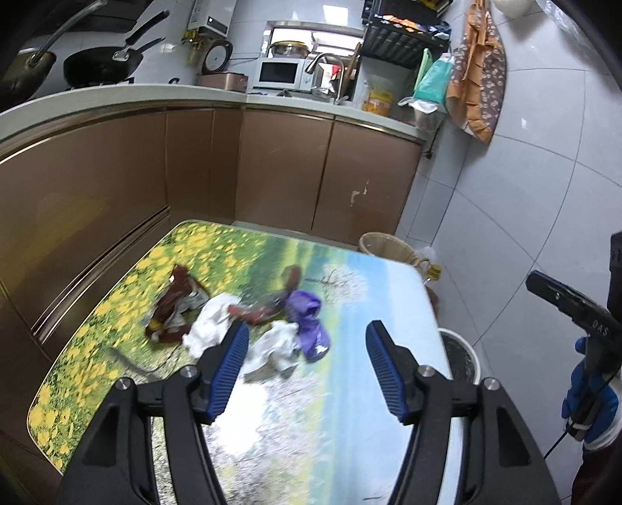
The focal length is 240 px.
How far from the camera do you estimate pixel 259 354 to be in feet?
0.92

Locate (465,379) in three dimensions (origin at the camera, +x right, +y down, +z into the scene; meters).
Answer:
(0.482, 0.361, 0.545)

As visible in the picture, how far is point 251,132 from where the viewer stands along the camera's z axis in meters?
1.04

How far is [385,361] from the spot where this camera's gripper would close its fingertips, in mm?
55

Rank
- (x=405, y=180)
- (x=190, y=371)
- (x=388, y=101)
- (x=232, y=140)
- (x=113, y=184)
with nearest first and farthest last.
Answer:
(x=190, y=371), (x=113, y=184), (x=232, y=140), (x=405, y=180), (x=388, y=101)

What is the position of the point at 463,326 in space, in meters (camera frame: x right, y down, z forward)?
(0.542, 0.226, 0.680)

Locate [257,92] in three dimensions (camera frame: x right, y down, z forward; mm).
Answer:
(-356, -1189, 1345)

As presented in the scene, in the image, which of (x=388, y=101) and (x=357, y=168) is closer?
(x=357, y=168)

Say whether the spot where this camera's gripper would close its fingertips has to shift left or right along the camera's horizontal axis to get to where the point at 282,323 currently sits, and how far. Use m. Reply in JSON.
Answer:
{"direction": "left", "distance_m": 0.030}

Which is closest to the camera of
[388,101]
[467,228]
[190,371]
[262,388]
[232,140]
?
[190,371]

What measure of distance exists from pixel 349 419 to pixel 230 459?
142 mm

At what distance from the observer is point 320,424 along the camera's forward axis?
22.4 centimetres

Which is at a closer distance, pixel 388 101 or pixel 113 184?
pixel 113 184

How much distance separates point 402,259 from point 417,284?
0.61m

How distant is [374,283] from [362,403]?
249 millimetres

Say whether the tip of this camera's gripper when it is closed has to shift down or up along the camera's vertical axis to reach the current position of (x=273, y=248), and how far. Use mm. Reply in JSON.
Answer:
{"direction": "up", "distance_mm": 61}

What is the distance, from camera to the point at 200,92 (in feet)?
1.90

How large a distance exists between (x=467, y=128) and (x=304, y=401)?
100.7 centimetres

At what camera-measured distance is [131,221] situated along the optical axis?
49.1 centimetres

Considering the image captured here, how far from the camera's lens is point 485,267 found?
2.068 ft

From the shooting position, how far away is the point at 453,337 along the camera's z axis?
62.7 centimetres

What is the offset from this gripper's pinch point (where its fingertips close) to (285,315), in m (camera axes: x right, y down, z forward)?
(-0.031, 0.042, 0.202)

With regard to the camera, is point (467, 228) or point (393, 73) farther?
point (393, 73)

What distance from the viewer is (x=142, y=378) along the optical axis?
0.21 m

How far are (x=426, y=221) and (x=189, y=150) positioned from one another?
40.40 inches

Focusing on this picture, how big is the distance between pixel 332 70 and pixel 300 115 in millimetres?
703

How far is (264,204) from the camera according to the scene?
4.115ft
